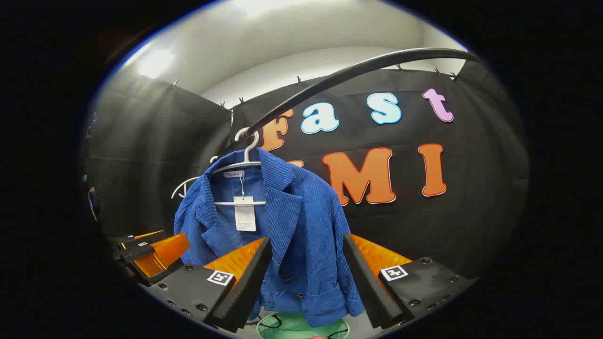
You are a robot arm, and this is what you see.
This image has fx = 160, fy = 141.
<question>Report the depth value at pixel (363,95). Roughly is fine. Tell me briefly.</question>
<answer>The camera sees pixel (363,95) at a depth of 82 cm.</answer>
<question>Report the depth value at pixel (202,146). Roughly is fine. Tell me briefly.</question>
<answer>The camera sees pixel (202,146) at a depth of 93 cm.</answer>
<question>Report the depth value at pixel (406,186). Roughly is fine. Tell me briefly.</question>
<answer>The camera sees pixel (406,186) at a depth of 67 cm.</answer>
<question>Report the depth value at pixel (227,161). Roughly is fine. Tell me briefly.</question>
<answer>The camera sees pixel (227,161) at a depth of 34 cm.</answer>
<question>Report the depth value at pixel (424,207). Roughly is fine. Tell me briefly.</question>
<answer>The camera sees pixel (424,207) at a depth of 61 cm.</answer>
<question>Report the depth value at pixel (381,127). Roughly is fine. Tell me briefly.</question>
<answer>The camera sees pixel (381,127) at a depth of 76 cm.</answer>
